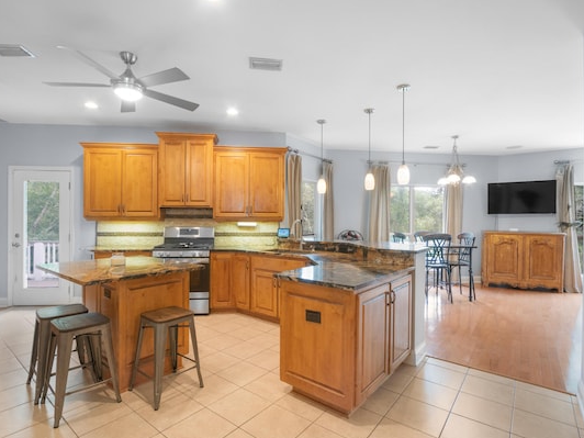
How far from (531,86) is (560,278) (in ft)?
13.8

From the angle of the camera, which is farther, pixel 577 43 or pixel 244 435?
pixel 577 43

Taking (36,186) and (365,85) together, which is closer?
(365,85)

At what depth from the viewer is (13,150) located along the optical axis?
5.04m

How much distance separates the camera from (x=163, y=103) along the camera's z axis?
411 centimetres

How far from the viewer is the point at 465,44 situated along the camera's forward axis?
8.56 feet

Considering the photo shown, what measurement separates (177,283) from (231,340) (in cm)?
108

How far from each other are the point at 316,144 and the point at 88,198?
392cm

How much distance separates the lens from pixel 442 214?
6.95 metres

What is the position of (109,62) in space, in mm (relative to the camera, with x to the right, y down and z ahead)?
(-1674, -1442, 3064)

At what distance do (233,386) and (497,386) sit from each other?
2.13m

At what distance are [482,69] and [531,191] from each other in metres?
4.59

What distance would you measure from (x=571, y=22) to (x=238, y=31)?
2453 mm

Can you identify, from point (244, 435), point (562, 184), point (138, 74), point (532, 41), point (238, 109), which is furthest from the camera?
point (562, 184)

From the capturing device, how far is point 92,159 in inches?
188

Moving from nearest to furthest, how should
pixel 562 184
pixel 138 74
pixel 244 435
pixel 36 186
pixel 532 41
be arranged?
pixel 244 435
pixel 532 41
pixel 138 74
pixel 36 186
pixel 562 184

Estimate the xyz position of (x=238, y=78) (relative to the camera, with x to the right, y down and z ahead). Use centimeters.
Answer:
(-54, -145, 337)

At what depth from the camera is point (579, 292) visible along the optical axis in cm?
571

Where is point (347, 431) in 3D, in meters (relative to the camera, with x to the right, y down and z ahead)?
(0.35, 1.35, 2.02)

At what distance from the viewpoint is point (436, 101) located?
387 centimetres

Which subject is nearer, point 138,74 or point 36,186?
point 138,74

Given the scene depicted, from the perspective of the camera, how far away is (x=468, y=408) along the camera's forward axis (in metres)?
2.24

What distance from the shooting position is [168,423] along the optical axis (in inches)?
83.9
